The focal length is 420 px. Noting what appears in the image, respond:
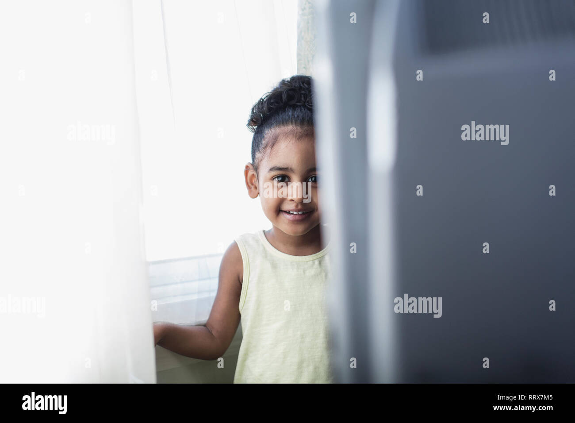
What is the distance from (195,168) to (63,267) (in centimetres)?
32

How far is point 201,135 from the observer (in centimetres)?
88

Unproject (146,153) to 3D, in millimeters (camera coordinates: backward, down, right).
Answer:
(-825, -114, -280)

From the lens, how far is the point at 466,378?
821 millimetres

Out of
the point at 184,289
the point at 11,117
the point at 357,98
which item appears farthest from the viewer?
the point at 184,289

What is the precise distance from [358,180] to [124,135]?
418 mm

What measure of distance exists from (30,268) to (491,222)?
82cm

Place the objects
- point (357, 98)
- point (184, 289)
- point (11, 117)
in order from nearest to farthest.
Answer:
point (11, 117), point (357, 98), point (184, 289)

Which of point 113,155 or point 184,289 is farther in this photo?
point 184,289

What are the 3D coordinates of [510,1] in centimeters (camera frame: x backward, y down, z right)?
(-81, -41, 43)

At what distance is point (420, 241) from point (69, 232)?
62 centimetres

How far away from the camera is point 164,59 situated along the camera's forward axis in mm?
843

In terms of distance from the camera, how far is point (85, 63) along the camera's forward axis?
26.1 inches

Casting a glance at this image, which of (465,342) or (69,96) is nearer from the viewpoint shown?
(69,96)

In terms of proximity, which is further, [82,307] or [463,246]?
[463,246]

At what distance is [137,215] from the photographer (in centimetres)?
69

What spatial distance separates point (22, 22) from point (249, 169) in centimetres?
48

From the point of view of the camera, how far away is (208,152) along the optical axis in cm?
89

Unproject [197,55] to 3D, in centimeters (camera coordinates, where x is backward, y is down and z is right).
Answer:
(-88, -33, -19)

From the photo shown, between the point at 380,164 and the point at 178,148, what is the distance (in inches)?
16.0

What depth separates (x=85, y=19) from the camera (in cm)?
66

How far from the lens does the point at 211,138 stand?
0.89 m
